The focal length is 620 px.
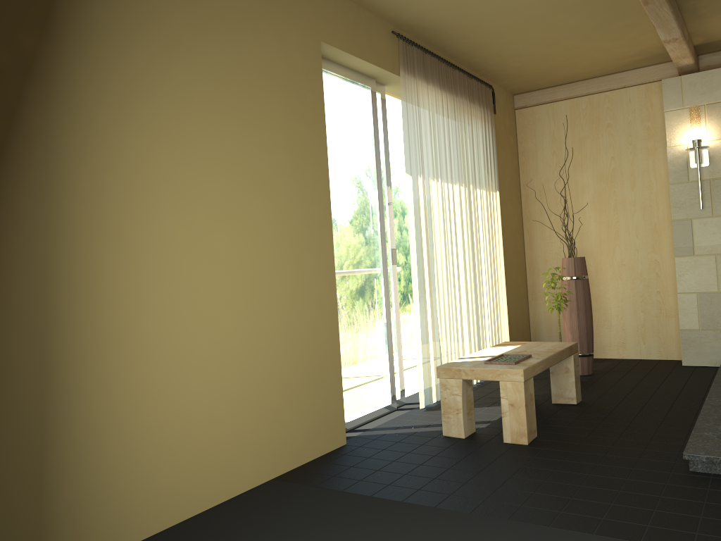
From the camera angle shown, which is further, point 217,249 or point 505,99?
point 505,99

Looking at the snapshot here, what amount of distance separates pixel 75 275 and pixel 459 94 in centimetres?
366

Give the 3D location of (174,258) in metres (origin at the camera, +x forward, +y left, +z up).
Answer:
(2.62, 0.78, 0.01)

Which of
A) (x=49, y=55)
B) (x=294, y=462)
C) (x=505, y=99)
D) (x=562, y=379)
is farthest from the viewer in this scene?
(x=505, y=99)

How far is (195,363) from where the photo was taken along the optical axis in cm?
268

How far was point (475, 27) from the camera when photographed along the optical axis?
445cm

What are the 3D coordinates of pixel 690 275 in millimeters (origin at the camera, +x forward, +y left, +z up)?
(5211, -2753, -118)

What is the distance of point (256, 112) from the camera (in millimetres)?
3101

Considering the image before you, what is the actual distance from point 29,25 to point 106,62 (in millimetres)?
303

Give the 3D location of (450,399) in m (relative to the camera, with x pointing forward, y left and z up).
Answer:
(3.55, -0.51, -0.79)

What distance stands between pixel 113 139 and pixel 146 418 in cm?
109

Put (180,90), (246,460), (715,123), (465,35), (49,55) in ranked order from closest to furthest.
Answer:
(49,55)
(180,90)
(246,460)
(465,35)
(715,123)

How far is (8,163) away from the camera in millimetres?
2067

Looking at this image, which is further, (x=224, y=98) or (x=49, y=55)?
(x=224, y=98)

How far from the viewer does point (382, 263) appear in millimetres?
4321

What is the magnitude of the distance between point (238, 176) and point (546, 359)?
206cm

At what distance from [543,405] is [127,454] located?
279cm

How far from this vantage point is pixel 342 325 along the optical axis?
153 inches

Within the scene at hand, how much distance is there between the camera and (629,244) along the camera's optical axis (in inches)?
227

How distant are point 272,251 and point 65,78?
124 centimetres

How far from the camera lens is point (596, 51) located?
5163 mm

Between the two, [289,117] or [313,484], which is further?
[289,117]

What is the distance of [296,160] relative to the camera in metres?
3.34
